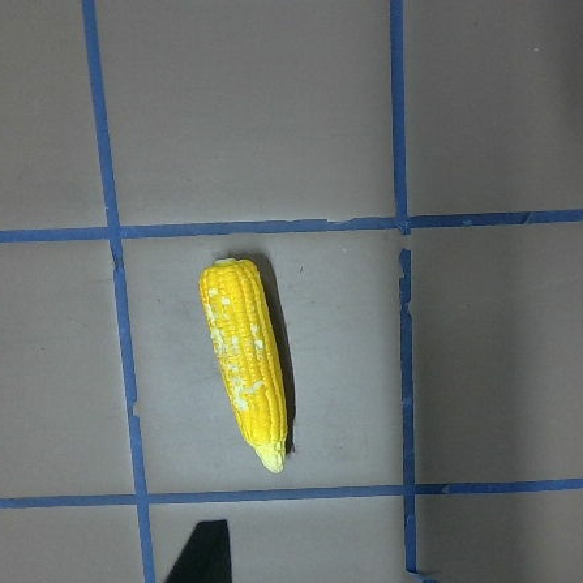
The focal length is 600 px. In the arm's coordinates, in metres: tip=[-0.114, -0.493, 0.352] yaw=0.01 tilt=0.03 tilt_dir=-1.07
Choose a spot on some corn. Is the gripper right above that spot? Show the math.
Corn: pixel (232, 294)
Where the gripper would land: (374, 325)
Error right in the picture ≈ -0.109 m
Error up in the picture ≈ 0.034 m
Picture right, in the arm's axes = (cos(yaw), sin(yaw)) = (cos(0.01), sin(0.01)) = (1.000, 0.010)
Picture up, in the arm's axes = (-sin(yaw), cos(yaw)) = (-0.010, 1.000)
Move = error right × picture right + error up × picture up = -0.109 × (1.000, 0.010) + 0.034 × (-0.010, 1.000) = (-0.109, 0.033) m
Target = tip + move = (-0.114, -0.493) + (-0.109, 0.033) = (-0.223, -0.460) m
Length of the move = √((-0.109)² + 0.033²) = 0.114 m
Lined up (within 0.02 m)? 0.114 ≥ 0.02, so no
